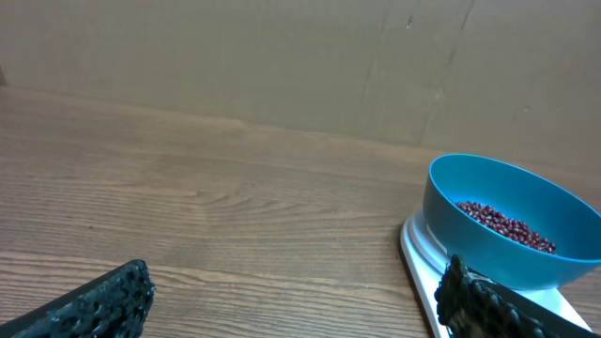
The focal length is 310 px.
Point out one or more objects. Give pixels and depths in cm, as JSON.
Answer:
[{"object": "bowl", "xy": [513, 221], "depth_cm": 35.5}]

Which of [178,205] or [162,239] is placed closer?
[162,239]

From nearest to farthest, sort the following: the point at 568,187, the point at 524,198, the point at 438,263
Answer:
the point at 438,263
the point at 524,198
the point at 568,187

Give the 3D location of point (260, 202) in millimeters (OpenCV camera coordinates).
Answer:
(-53, 41, 392)

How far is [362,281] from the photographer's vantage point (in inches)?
12.23

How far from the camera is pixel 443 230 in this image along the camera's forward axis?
289 millimetres

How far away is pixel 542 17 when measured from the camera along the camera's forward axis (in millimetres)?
533

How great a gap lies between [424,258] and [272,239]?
16.2 cm

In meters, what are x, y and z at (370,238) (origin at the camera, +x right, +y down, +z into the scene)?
(0.083, 0.083, 0.368)

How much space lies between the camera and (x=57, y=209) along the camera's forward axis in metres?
0.320

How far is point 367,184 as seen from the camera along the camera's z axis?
476mm

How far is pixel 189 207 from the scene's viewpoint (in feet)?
1.181

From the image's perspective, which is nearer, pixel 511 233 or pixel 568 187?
pixel 511 233

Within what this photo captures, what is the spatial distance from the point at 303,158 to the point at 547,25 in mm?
498

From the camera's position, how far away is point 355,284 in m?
0.305

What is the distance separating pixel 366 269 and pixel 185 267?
0.183 metres

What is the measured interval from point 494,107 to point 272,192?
0.502 metres

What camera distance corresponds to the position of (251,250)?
0.320 m
